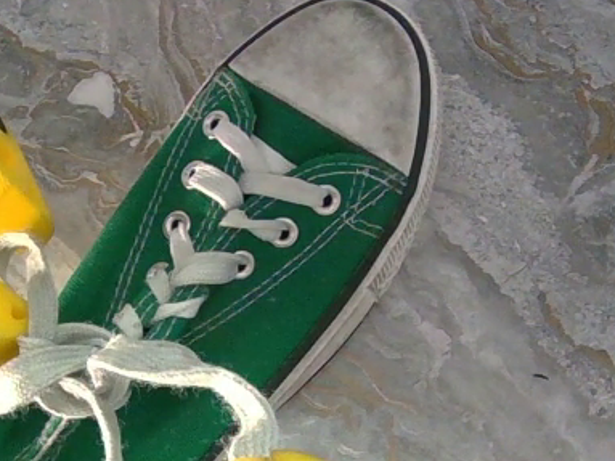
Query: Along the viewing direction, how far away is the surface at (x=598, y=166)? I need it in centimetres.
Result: 23.6 centimetres.
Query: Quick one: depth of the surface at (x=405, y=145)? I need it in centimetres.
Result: 20.5 centimetres.
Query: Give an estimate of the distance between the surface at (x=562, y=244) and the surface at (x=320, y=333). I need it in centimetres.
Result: 9.5 centimetres.
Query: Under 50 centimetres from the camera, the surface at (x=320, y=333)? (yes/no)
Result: Yes.
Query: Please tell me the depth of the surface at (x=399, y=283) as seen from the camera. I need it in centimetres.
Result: 22.6 centimetres.
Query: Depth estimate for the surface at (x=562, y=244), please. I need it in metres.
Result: 0.228 metres.
